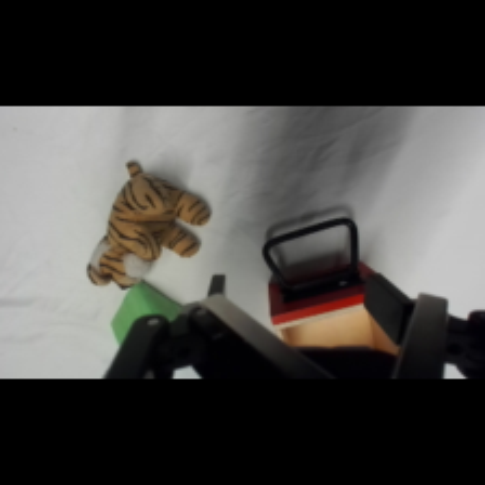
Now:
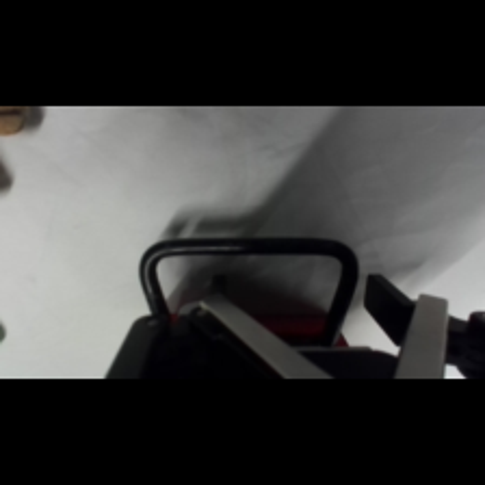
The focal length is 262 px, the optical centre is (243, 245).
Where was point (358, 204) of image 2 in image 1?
[350, 207]
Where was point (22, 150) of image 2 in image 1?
[206, 230]
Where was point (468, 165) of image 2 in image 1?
[394, 175]
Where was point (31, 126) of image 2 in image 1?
[209, 220]
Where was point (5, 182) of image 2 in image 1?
[200, 245]
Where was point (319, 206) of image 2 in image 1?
[332, 214]
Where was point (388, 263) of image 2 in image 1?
[377, 229]
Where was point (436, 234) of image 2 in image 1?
[395, 209]
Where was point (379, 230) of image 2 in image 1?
[365, 215]
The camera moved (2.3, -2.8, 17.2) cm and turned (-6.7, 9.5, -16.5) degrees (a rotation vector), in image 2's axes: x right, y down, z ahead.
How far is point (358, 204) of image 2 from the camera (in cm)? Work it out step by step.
Match in image 1: (350, 207)
Lens distortion: small
Without the rotation = (350, 207) rotated by (6.7, -9.5, 16.5) degrees = (314, 203)
Shift in x = 314 - 358 = -44 px
Pixels from centre = 314 - 243 = 71 px
Depth = (focal length * move right - pixels from centre * move ahead) / shift = (262 * 2.3 - 71 * 17.2) / (-44) = (602.6 - 1221.2) / (-44) = -618.6 / (-44) = 14.1 cm
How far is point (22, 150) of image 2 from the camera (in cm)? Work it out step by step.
Match in image 1: (206, 230)
Lens distortion: small
Without the rotation = (206, 230) rotated by (6.7, -9.5, 16.5) degrees = (171, 181)
Shift in x = 171 - 22 = 149 px
Pixels from centre = 171 - 243 = -72 px
Depth = (focal length * move right - pixels from centre * move ahead) / shift = (262 * 2.3 - (-72) * 17.2) / 149 = (602.6 - (-1238.4)) / 149 = 1841 / 149 = 12.4 cm
